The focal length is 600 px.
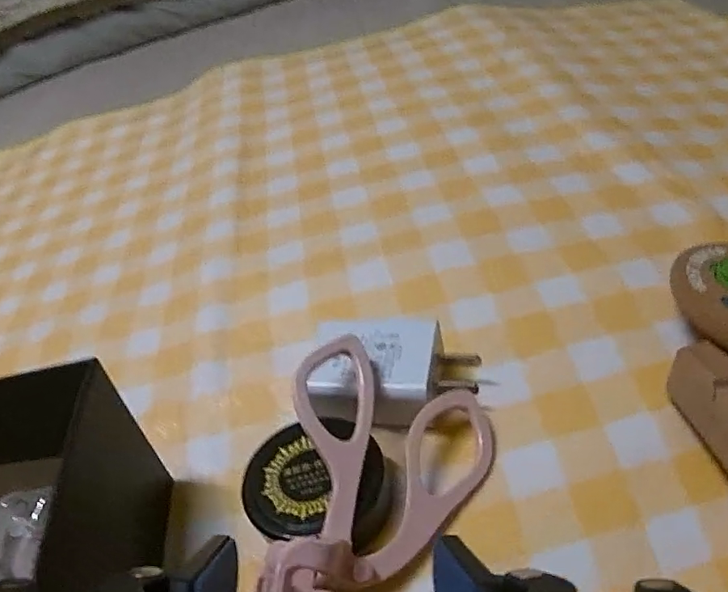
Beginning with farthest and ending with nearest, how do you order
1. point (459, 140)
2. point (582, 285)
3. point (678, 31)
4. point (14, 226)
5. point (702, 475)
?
1. point (678, 31)
2. point (14, 226)
3. point (459, 140)
4. point (582, 285)
5. point (702, 475)

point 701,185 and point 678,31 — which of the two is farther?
point 678,31

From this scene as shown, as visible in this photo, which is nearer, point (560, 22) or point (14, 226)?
point (14, 226)

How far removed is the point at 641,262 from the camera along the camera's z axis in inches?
9.67

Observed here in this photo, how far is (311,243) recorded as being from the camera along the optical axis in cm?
30.5

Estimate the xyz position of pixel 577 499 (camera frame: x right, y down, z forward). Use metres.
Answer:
(0.068, 0.061, 0.172)

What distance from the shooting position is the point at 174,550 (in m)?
0.19

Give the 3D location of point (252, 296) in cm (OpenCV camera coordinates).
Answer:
(-5.2, 0.0, 28.2)

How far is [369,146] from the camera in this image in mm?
372

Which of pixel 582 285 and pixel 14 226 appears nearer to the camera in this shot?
pixel 582 285

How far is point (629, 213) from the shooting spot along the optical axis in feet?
0.90

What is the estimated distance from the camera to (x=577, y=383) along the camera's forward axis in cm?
20.5

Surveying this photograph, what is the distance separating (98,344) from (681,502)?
26.8 centimetres

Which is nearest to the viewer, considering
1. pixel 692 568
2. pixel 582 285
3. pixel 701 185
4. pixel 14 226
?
pixel 692 568

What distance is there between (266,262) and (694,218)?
0.21m

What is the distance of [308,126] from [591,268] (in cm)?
24.1

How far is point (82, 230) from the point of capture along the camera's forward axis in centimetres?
39.0

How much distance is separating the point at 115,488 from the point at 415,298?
0.477ft

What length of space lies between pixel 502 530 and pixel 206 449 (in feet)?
0.38

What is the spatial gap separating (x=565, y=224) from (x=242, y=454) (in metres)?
0.18

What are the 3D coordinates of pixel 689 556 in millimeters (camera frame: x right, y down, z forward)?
(99, 73, 148)

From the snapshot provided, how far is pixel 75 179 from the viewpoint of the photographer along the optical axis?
1.500 feet

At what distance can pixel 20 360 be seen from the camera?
0.952 ft
